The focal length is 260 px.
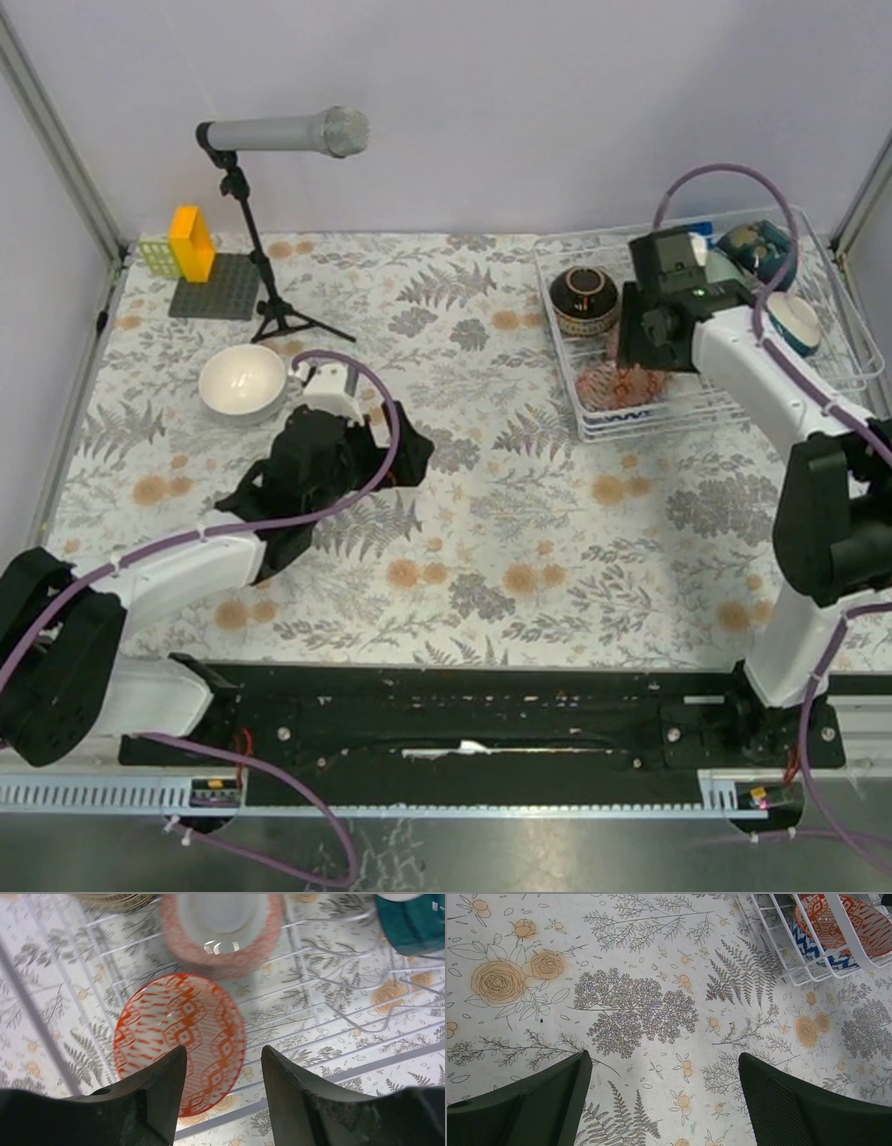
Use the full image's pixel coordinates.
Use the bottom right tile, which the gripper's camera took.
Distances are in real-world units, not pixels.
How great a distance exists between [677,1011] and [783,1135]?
0.20 m

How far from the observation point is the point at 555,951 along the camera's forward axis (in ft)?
0.78

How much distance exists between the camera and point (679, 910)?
1.025 ft

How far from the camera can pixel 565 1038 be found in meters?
0.22

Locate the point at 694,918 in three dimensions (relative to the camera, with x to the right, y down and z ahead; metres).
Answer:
(0.031, -0.126, 0.319)

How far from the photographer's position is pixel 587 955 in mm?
250

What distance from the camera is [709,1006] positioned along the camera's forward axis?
29.6 centimetres

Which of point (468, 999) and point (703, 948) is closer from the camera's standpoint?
point (468, 999)

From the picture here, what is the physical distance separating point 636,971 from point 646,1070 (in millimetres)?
102

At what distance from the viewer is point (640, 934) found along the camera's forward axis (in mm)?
281

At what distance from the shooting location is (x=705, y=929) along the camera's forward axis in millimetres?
323

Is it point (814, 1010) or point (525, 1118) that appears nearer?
point (525, 1118)

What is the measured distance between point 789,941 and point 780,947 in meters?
0.02

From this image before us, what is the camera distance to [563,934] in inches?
9.63

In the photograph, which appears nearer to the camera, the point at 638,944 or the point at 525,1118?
the point at 525,1118

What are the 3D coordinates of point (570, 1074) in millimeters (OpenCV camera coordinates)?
(-46, 25, 115)

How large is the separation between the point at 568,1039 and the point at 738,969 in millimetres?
221
